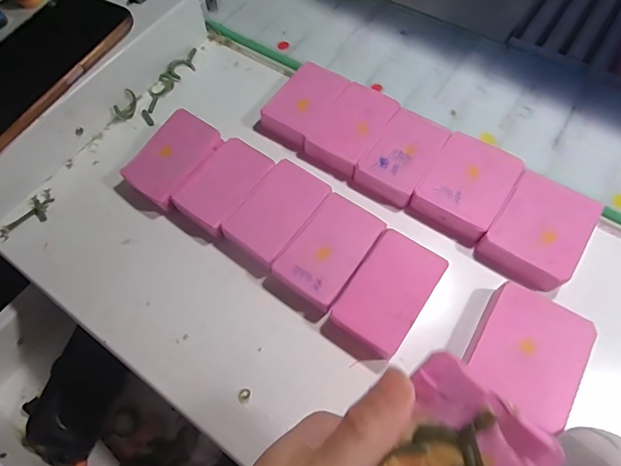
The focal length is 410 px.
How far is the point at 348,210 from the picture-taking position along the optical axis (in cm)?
27.7

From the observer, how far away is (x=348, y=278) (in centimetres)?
25.5

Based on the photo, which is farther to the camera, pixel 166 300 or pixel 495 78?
pixel 495 78

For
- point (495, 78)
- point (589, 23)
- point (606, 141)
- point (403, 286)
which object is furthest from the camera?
point (589, 23)

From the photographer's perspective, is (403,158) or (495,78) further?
(495,78)

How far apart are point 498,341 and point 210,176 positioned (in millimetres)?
212

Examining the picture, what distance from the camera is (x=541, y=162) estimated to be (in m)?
0.304

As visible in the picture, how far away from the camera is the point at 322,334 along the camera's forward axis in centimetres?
25.7

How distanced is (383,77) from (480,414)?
10.89 inches

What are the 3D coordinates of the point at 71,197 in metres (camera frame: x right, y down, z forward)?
(-0.182, -0.027, 0.305)

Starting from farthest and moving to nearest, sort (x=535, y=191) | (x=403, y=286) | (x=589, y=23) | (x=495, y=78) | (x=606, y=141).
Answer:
(x=589, y=23) > (x=495, y=78) > (x=606, y=141) > (x=535, y=191) > (x=403, y=286)

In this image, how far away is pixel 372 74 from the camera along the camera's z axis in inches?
13.64

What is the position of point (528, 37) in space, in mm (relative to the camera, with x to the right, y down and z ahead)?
(195, -176, 381)

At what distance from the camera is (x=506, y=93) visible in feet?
1.104

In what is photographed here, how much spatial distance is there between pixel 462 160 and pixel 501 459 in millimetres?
199

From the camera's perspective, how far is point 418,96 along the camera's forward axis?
13.26 inches

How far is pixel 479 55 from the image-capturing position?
1.182ft

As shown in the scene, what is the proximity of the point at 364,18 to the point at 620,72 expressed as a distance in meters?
0.222

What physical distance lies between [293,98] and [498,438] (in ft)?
0.854

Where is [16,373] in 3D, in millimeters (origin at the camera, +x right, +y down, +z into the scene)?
(-245, 117, 332)

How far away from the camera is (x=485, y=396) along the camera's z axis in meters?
0.147

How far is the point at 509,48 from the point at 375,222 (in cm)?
22.3
